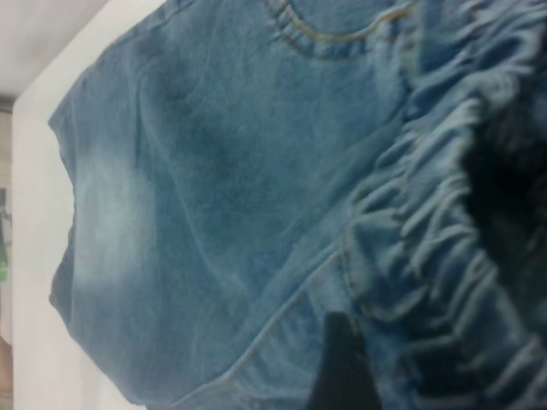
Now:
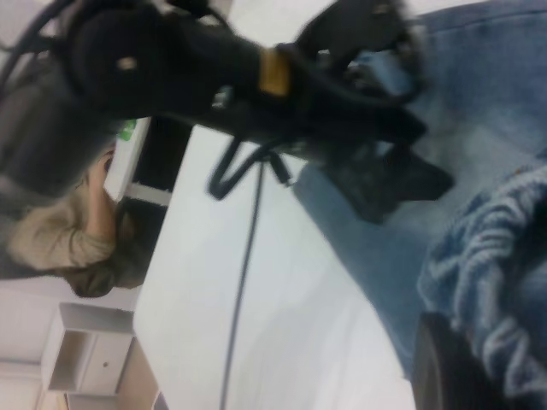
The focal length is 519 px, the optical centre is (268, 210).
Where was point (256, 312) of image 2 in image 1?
out of view
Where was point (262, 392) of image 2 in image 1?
out of view
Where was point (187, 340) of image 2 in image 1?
out of view
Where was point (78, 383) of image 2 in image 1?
out of view
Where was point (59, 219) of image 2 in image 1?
out of view
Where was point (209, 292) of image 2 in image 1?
out of view
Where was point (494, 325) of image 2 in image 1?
moved
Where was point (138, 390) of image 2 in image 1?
out of view
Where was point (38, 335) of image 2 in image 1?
out of view
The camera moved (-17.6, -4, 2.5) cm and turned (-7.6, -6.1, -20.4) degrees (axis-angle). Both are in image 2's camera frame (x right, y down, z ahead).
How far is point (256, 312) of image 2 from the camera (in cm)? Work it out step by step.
In image 1: out of view, so can't triangulate
Depth ≈ 56.1 cm
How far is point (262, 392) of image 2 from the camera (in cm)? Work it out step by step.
In image 1: out of view, so can't triangulate
Depth ≈ 52.2 cm
